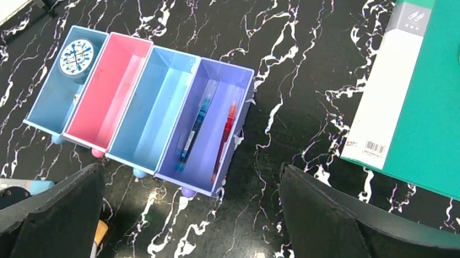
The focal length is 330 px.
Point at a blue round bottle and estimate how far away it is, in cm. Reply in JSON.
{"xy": [77, 56], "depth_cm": 48.8}
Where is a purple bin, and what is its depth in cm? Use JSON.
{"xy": [217, 79], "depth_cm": 48.9}
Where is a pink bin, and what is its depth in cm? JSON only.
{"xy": [110, 88], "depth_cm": 51.9}
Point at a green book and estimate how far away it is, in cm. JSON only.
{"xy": [418, 75], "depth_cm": 42.7}
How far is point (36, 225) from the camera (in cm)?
8.7
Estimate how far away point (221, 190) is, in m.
0.46
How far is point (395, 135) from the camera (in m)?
0.42
